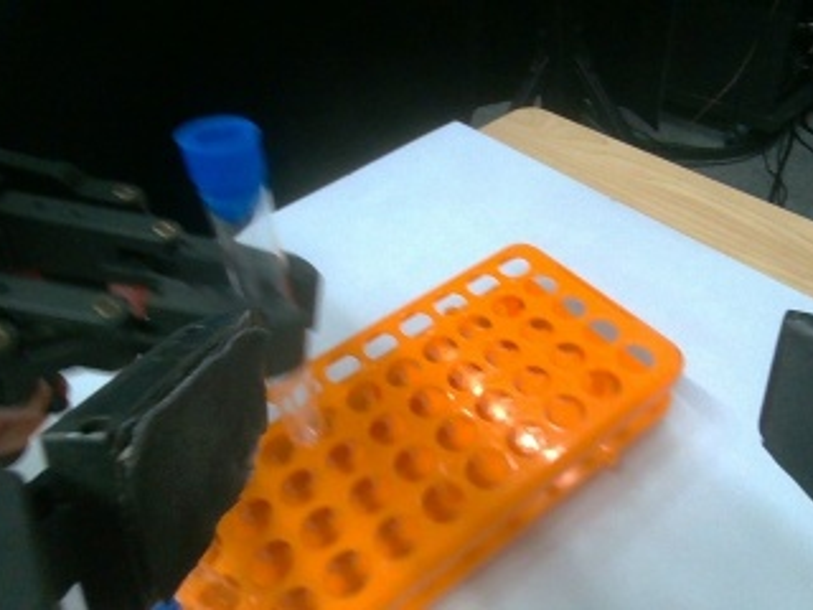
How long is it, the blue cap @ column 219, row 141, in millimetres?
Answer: roughly 22 mm
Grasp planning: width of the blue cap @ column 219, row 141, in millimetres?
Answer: roughly 15 mm
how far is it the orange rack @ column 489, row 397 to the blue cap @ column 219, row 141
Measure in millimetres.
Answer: roughly 175 mm
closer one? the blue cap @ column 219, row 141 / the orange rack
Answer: the blue cap
